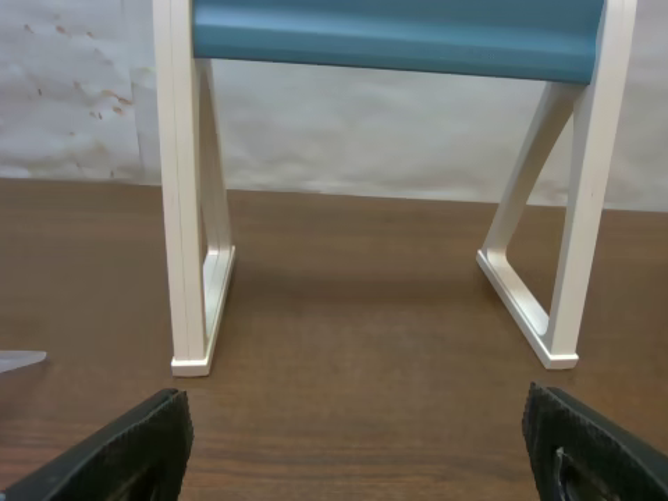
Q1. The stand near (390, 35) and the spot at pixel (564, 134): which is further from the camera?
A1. The spot at pixel (564, 134) is farther.

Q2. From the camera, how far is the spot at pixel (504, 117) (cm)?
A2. Around 59.3 centimeters.

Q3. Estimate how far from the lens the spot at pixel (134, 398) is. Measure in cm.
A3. Roughly 31.8 centimeters from the viewpoint.

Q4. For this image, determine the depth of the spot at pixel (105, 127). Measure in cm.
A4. Depth: 59.4 centimeters.

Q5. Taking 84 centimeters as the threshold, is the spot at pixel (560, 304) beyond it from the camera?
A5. nope

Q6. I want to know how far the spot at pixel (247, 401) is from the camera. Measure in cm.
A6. It's 31.9 centimeters away.

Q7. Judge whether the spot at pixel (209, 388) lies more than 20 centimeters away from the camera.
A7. yep

